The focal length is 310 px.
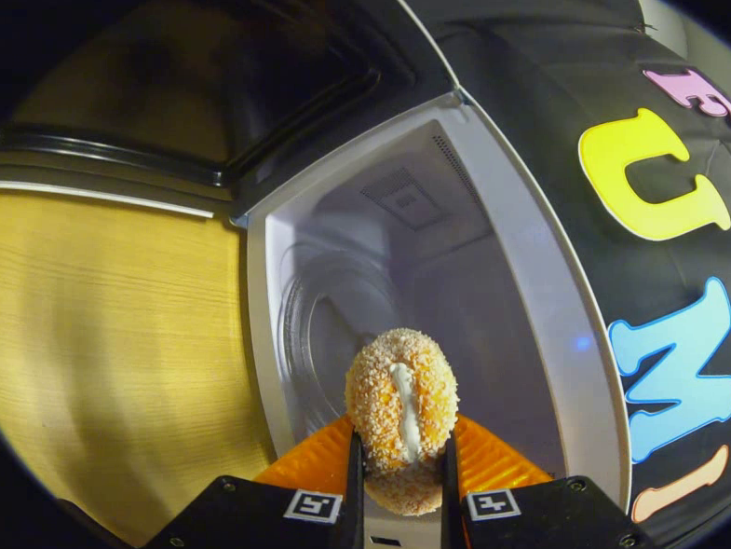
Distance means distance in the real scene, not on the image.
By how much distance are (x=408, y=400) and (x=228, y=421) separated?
16.3 centimetres

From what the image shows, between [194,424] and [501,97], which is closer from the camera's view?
[194,424]

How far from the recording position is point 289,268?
254 mm

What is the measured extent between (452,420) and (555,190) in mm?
503

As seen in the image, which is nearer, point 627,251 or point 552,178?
point 627,251

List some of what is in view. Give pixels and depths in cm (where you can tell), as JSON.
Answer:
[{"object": "food", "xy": [403, 417], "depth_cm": 10.5}, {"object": "glass turntable", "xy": [325, 323]}, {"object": "wooden bench", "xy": [102, 341]}, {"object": "microwave oven", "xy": [445, 228], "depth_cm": 36.4}, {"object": "door", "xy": [205, 90]}]

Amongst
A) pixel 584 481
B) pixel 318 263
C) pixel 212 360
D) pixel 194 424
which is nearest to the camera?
pixel 584 481

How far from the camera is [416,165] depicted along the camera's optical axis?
24.2 centimetres

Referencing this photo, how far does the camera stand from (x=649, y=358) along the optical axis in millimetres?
301

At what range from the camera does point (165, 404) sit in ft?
0.502

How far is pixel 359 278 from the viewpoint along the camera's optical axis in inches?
12.64

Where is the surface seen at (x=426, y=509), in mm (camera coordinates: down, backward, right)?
(111, -86, 21)

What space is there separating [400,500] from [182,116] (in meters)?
0.262

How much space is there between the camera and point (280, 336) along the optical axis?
0.218 m

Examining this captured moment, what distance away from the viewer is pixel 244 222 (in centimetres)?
26.0

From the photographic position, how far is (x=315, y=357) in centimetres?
23.3

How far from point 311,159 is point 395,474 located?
0.235 meters

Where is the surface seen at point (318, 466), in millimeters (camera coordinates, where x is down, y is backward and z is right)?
(77, -85, -20)
